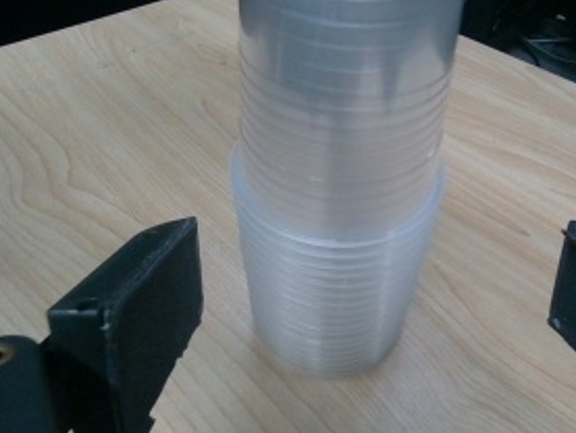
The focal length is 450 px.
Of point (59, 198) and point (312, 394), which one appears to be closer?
point (312, 394)

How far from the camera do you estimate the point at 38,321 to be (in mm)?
217

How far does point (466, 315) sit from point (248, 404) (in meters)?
0.11

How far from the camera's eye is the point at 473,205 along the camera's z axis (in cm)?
26.4

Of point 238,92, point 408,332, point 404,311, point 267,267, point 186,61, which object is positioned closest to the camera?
point 267,267

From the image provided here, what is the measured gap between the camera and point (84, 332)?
67 mm

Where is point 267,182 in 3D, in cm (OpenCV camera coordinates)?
(-0.5, -0.9, 12.6)

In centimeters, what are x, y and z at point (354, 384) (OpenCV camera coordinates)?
(2.9, 7.2, 19.0)

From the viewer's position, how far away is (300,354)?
18.0 cm

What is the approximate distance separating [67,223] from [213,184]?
0.267 feet

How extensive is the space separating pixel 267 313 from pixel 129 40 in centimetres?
32.5

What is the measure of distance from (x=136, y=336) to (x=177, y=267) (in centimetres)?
1.8

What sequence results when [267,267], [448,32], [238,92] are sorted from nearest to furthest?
1. [448,32]
2. [267,267]
3. [238,92]

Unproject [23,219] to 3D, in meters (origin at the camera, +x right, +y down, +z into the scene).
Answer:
(-0.143, 0.002, 0.261)

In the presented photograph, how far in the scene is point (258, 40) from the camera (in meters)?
0.11

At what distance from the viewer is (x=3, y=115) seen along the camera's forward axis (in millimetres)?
331

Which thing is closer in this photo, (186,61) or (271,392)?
(271,392)

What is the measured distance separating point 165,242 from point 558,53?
6.249ft

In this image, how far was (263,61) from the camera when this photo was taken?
0.11 meters

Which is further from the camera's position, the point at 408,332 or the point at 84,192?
the point at 84,192

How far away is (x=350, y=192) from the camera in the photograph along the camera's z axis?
0.12 meters

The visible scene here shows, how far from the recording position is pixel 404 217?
0.423ft
